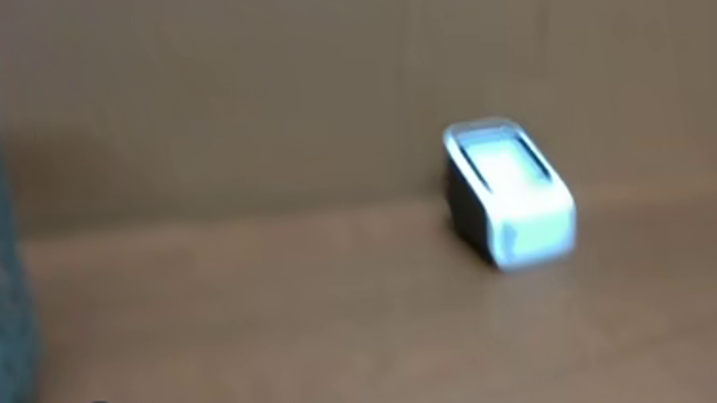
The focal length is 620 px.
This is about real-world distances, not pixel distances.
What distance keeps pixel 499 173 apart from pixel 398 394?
22.7 centimetres

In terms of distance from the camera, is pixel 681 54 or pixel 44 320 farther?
pixel 681 54

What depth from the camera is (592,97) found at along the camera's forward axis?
0.66m

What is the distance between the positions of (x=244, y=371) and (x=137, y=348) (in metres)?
0.09

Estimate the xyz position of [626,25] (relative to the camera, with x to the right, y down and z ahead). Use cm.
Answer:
(28.7, -18.9, 63.2)

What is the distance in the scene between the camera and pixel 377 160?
652 mm

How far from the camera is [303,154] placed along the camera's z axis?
25.06 inches

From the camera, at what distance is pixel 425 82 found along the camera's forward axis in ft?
2.05

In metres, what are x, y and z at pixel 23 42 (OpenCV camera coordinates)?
(-0.274, -0.131, 0.555)

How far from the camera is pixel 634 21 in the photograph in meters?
0.63

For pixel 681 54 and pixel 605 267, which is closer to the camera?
pixel 605 267

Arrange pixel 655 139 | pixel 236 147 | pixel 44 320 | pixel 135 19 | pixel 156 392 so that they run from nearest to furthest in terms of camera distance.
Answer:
1. pixel 156 392
2. pixel 44 320
3. pixel 135 19
4. pixel 236 147
5. pixel 655 139

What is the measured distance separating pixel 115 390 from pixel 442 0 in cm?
43.0

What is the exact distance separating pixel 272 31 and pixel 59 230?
280mm

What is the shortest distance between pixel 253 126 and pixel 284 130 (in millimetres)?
29

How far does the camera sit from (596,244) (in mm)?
568

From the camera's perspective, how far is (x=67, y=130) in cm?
59.1

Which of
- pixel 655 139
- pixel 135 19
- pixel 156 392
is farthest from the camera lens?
pixel 655 139

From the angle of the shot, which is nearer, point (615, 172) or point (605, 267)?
point (605, 267)

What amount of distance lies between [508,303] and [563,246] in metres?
0.10

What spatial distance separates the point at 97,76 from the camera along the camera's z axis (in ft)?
1.89

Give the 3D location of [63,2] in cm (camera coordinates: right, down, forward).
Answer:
(-23.9, -16.3, 54.6)

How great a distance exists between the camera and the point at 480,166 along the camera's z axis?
550mm
